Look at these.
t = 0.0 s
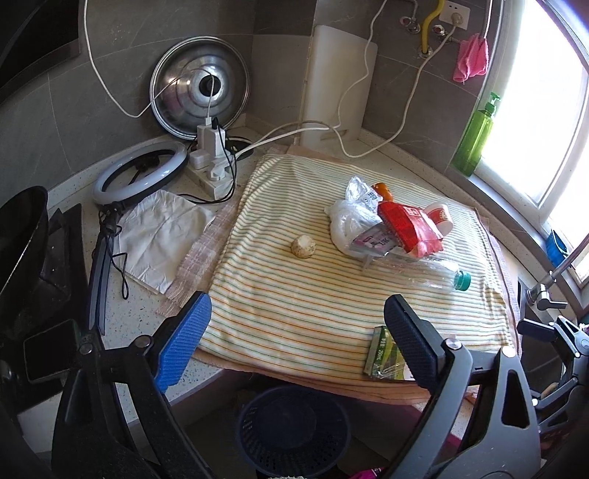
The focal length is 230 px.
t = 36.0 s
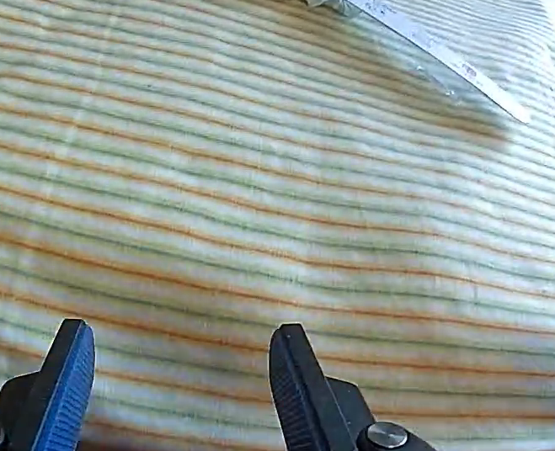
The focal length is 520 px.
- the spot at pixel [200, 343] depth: 176mm
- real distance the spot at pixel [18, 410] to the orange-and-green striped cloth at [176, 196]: 120mm
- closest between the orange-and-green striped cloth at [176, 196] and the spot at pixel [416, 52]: The orange-and-green striped cloth at [176, 196]
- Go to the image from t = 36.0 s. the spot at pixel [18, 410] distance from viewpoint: 82mm
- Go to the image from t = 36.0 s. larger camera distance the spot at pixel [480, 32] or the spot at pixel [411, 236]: The spot at pixel [480, 32]
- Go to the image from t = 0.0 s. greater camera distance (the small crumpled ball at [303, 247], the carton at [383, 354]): The small crumpled ball
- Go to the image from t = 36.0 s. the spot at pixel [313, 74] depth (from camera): 252mm
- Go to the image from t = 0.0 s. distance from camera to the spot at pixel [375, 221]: 371mm
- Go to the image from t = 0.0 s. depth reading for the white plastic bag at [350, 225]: 352mm
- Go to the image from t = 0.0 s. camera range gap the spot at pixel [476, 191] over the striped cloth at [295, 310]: 224mm
